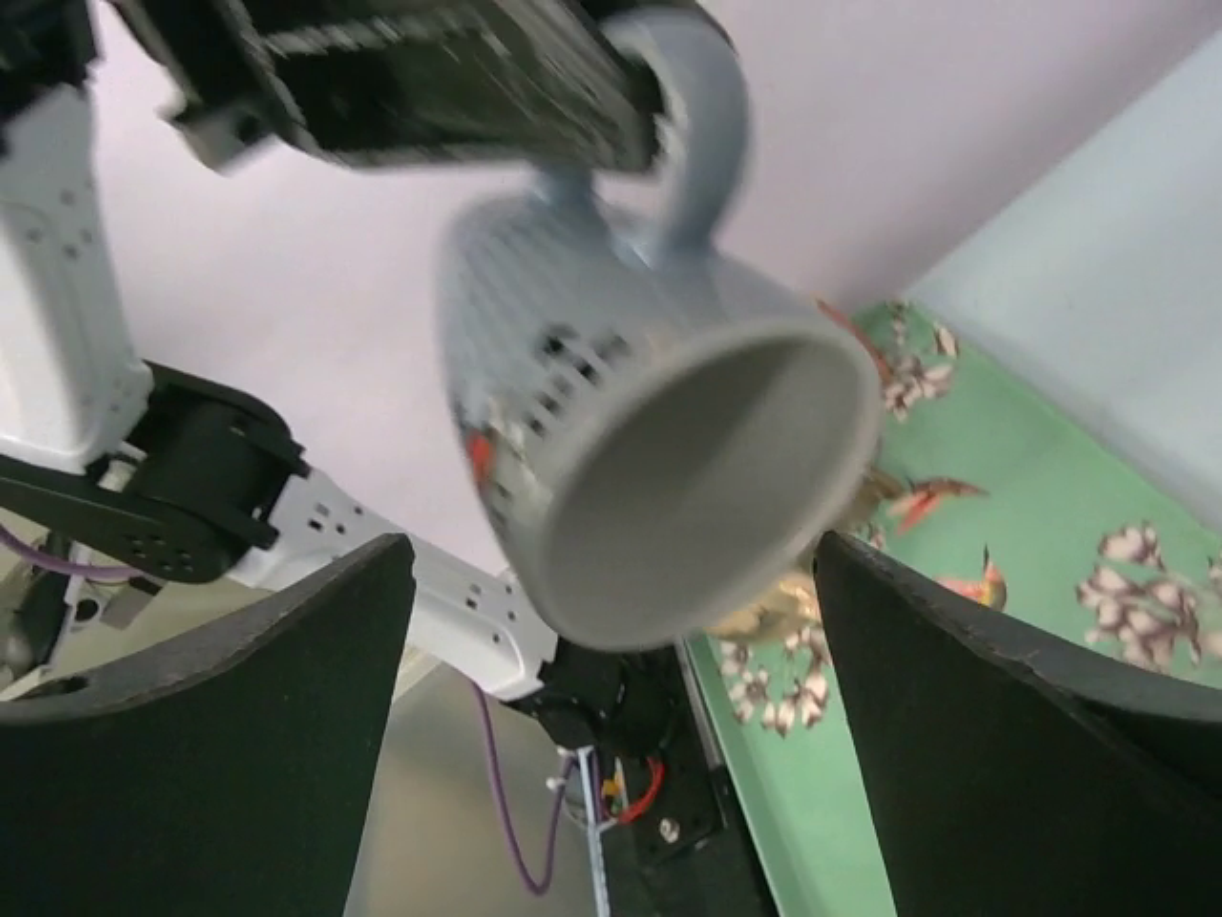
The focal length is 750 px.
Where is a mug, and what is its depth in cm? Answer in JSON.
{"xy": [652, 339], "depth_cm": 10.5}
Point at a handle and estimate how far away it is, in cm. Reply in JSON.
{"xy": [680, 46], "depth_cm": 10.5}
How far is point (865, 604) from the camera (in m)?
0.123
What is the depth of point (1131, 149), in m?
0.572
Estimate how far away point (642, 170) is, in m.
0.115
